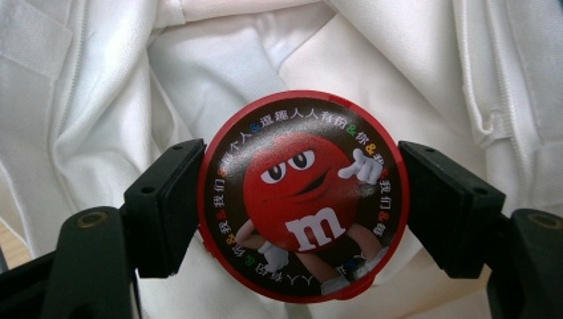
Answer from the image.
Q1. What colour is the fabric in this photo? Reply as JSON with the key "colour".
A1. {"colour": "white"}

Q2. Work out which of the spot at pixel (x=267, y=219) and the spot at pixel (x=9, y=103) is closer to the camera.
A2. the spot at pixel (x=267, y=219)

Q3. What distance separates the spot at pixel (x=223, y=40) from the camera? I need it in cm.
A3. 18.8 cm

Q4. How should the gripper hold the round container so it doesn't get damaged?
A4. Close the fingers gently on opposite sides of its rim, using only enough force to stop it slipping.

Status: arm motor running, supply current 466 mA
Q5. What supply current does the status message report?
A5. 466 mA

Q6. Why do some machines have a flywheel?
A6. A flywheel stores energy as it spins, which helps keep the machine's speed steady.

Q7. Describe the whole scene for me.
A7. Two black gripper fingers are on either side of a round container with a cartoon candy character on top. Behind it is loosely folded cloth with visible seams.

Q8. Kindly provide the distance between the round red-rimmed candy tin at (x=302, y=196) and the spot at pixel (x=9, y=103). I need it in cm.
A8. 12.7 cm

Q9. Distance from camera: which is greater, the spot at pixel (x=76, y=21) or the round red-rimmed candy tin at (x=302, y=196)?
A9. the spot at pixel (x=76, y=21)

